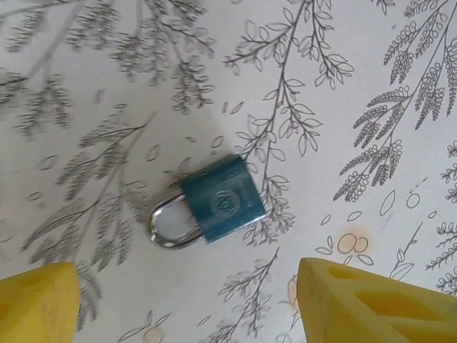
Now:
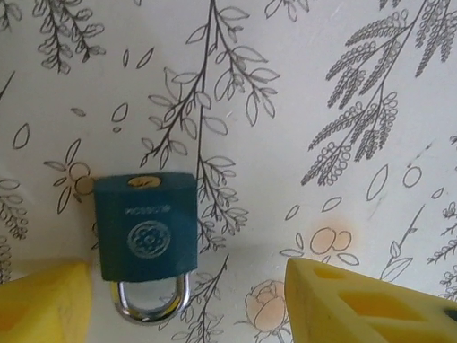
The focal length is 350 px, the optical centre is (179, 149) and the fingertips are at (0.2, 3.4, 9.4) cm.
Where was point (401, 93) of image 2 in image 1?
[405, 140]
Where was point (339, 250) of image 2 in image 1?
[358, 251]
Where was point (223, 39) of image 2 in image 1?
[287, 98]
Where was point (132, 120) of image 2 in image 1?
[224, 147]
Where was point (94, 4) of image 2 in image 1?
[210, 73]
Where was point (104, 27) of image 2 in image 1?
[214, 87]
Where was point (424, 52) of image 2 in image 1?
[420, 113]
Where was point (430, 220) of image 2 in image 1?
[427, 235]
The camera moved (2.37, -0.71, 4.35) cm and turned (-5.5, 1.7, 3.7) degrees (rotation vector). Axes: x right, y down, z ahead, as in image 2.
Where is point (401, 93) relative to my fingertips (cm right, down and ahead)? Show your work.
In image 1: (405, 140)
Lens distortion: small, but the parallax is too slight for a reliable depth
Depth ≈ 9.4 cm
Right of the camera = (x − centre x) × depth / focal length = (401 − 179) × 9.4 / 350 = 6.0 cm
Down from the camera = (y − centre y) × depth / focal length = (93 − 149) × 9.4 / 350 = -1.5 cm
Offset = (right, down, depth) − fingertips = (6.0, -1.5, 9.4) − (0.2, 3.4, 9.4) = (5.8, -4.9, 0.0) cm
Between the fingers? no
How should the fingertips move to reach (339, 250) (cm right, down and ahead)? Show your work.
In image 1: (358, 251)
Lens distortion: small
Corrected for the turn = (358, 251) rotated by (5.5, -1.7, -3.7) degrees = (346, 203)
Disparity in y = 203 − 250 = -47 px
Pixels from centre = 203 − 149 = 54 px
Depth = (focal length × move down − pixels from centre × move ahead) / disparity = (350 × (-0.71) − 54 × 4.35) / (-47) = (-248.5 − 234.9) / (-47) = -483.4 / (-47) = 10.3 cm
Right of the camera = (x − centre x) × depth / focal length = (339 − 179) × 10.3 / 350 = 4.7 cm
Down from the camera = (y − centre y) × depth / focal length = (250 − 149) × 10.3 / 350 = 3.0 cm
Offset = (right, down, depth) − fingertips = (4.7, 3.0, 10.3) − (0.2, 3.4, 9.4) = (4.5, -0.4, 0.9) cm
Between the fingers? maybe
